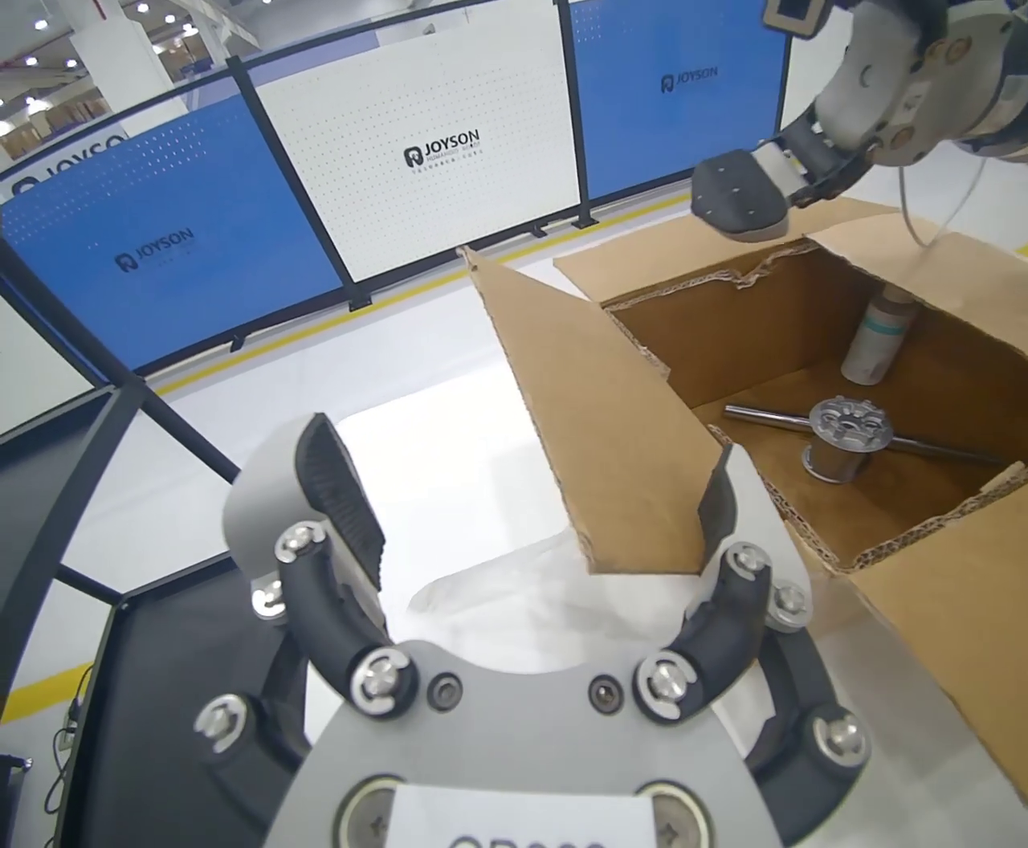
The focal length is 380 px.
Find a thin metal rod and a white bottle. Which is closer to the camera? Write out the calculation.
Thin metal rod: pixel (930, 448), depth ≈ 30.8 cm
White bottle: pixel (875, 344), depth ≈ 34.1 cm
Depths: 30.8 < 34.1
Answer: thin metal rod
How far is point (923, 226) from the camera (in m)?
0.280
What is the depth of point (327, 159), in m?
1.788
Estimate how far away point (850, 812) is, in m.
0.189
